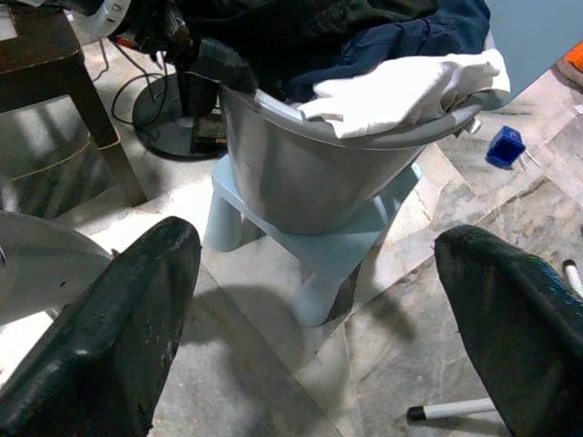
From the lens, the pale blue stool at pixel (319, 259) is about 57.6 centimetres away.
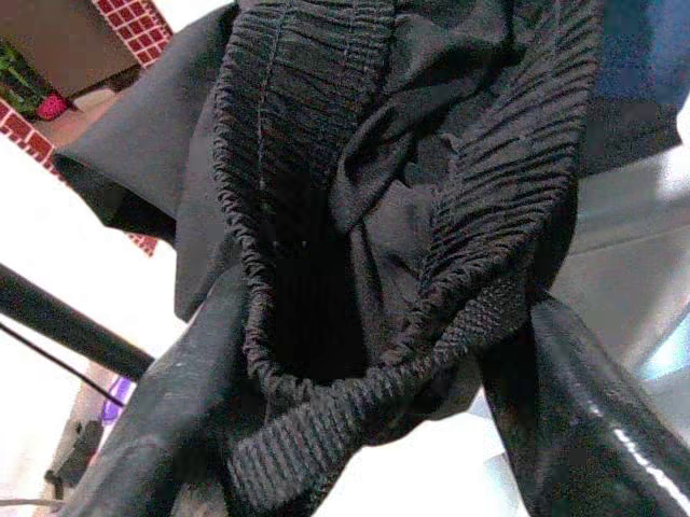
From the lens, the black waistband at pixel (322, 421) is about 5.5 centimetres away.
